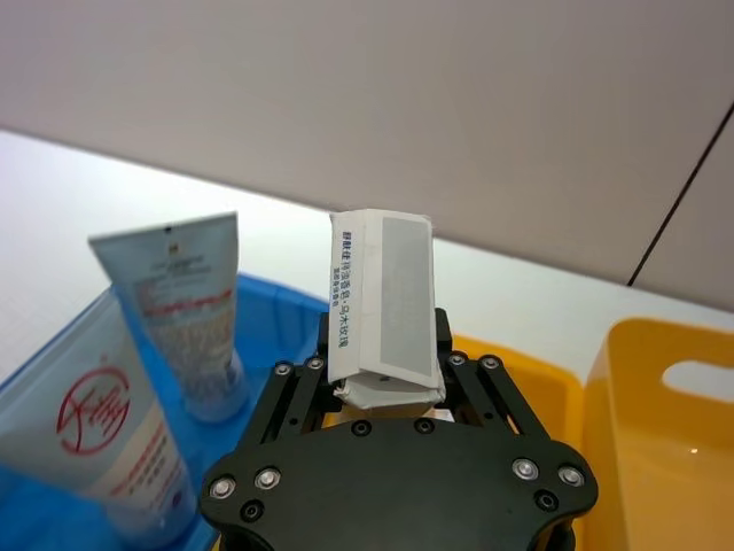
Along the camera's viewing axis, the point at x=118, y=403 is 0.205 m out.
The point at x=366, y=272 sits 0.141 m from the camera.
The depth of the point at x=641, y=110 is 0.353 m.
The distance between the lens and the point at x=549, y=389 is 0.304 m.
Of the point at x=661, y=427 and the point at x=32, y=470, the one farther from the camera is the point at x=661, y=427.
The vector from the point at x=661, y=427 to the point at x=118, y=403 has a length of 0.359 m.
